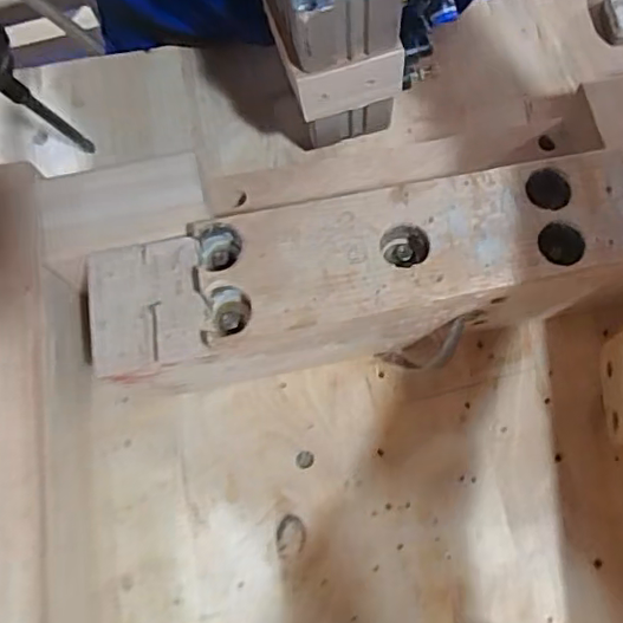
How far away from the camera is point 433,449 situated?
14.70 inches

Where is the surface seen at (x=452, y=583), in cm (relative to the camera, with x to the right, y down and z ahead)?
(7.6, 14.3, 35.1)

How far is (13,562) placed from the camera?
29.7 cm

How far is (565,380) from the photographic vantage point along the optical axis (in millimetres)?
376

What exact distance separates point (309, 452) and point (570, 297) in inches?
6.74

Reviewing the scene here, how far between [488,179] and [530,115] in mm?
138

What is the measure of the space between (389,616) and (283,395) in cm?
12.9

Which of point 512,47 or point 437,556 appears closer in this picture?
point 437,556

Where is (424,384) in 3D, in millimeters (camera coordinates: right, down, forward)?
(68, 42, 384)

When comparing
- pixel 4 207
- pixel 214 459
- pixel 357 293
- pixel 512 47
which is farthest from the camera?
pixel 512 47

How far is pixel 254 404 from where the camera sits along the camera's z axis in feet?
1.282

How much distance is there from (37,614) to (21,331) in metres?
0.120

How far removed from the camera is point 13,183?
1.168 ft

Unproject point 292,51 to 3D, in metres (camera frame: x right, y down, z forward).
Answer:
(-0.008, -0.133, 0.331)

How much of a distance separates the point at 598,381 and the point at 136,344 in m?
0.257

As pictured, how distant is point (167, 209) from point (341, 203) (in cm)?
9.4

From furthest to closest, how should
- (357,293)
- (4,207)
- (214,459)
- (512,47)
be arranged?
(512,47)
(214,459)
(4,207)
(357,293)

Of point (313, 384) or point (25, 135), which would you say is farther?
point (25, 135)

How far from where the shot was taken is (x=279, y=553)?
1.197ft

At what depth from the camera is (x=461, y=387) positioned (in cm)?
38.2

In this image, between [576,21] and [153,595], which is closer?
[153,595]

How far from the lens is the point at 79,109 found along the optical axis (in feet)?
1.514

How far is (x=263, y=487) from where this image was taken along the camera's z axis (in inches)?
14.83
